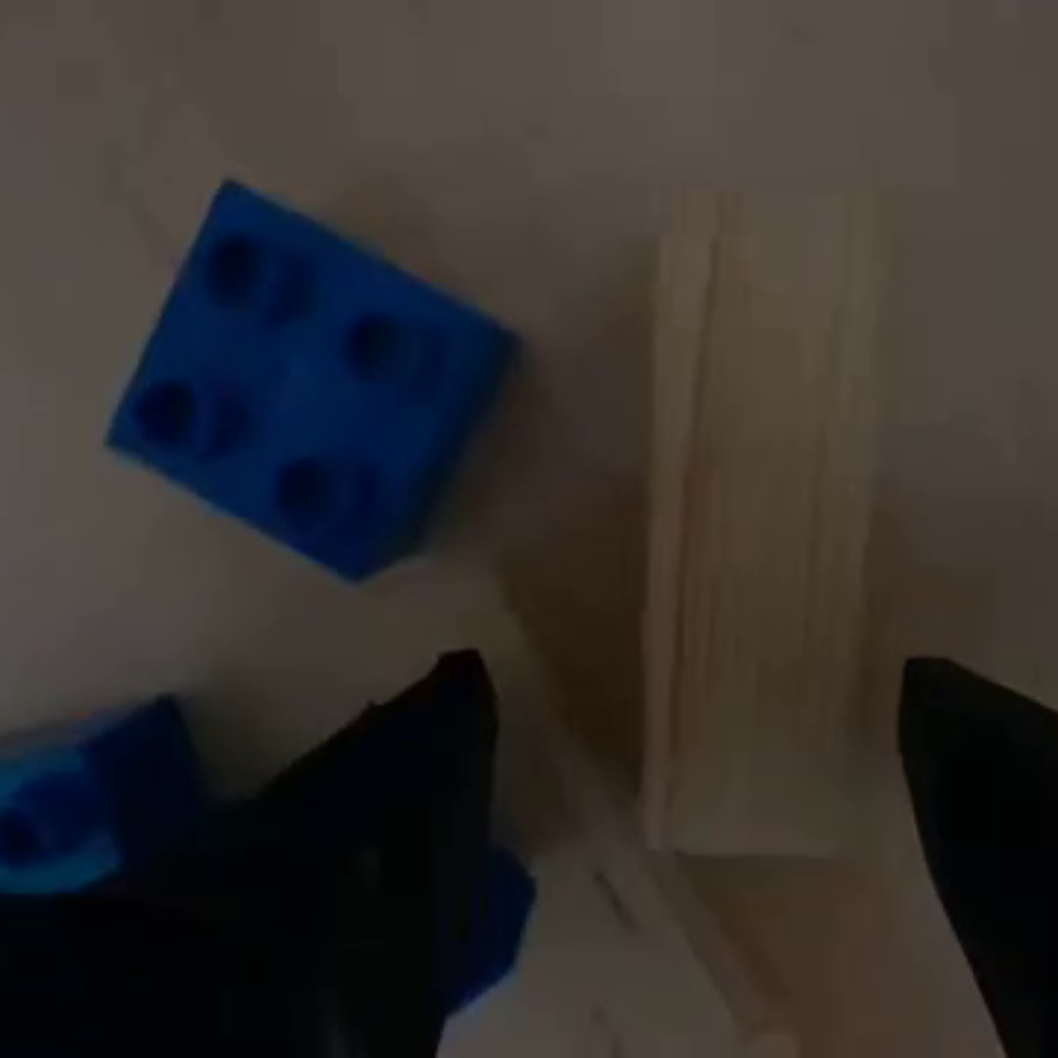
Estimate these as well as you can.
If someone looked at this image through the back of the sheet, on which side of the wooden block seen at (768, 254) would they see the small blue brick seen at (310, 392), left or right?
right
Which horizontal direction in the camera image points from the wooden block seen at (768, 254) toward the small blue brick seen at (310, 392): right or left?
left
